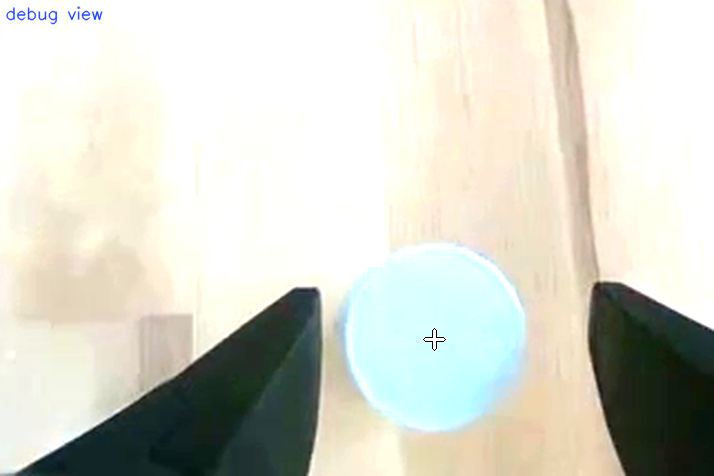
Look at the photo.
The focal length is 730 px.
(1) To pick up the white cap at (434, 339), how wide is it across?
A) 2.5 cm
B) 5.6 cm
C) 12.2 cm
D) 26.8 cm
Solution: A
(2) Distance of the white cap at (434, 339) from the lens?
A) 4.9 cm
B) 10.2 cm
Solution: B
